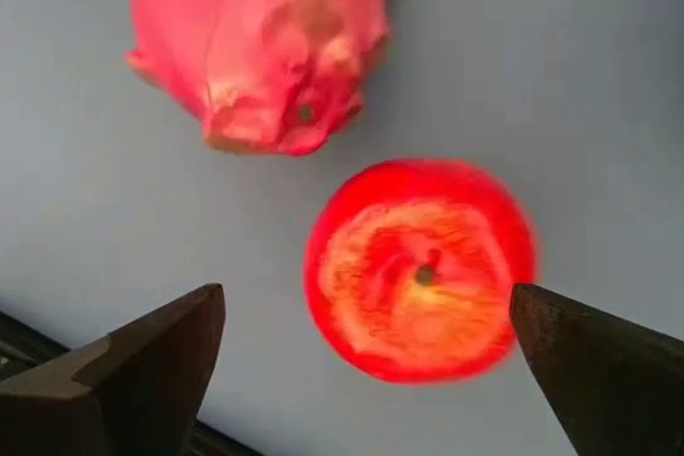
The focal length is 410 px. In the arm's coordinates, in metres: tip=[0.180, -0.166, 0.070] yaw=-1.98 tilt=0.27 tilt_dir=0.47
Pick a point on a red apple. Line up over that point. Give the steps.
Red apple: pixel (417, 269)
Where the gripper would land: (371, 283)
Error right in the image ≈ 0.014 m
Error up in the image ≈ 0.005 m
Image right, in the arm's axes = (cos(yaw), sin(yaw)) = (cos(-1.98), sin(-1.98)) = (-0.398, -0.917)
Image up, in the arm's axes = (-sin(yaw), cos(yaw)) = (0.917, -0.398)
Move = error right × image right + error up × image up = 0.014 × (-0.398, -0.917) + 0.005 × (0.917, -0.398) = (-0.001, -0.015) m
New position = tip + move = (0.180, -0.166) + (-0.001, -0.015) = (0.179, -0.181) m
Length of the move = √((-0.001)² + (-0.015)²) = 0.015 m
Lined up already (within 0.02 m)? 0.015 < 0.02, so yes
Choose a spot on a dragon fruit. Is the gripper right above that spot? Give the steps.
Dragon fruit: pixel (259, 63)
Where the gripper would land: (371, 283)
Error right in the image ≈ -0.030 m
Error up in the image ≈ 0.063 m
Image right, in the arm's axes = (cos(yaw), sin(yaw)) = (cos(-1.98), sin(-1.98)) = (-0.398, -0.917)
Image up, in the arm's axes = (-sin(yaw), cos(yaw)) = (0.917, -0.398)
Move = error right × image right + error up × image up = -0.030 × (-0.398, -0.917) + 0.063 × (0.917, -0.398) = (0.070, 0.002) m
New position = tip + move = (0.180, -0.166) + (0.070, 0.002) = (0.250, -0.164) m
Length of the move = √(0.070² + 0.002²) = 0.070 m
Lined up (within 0.02 m)? 0.070 ≥ 0.02, so no
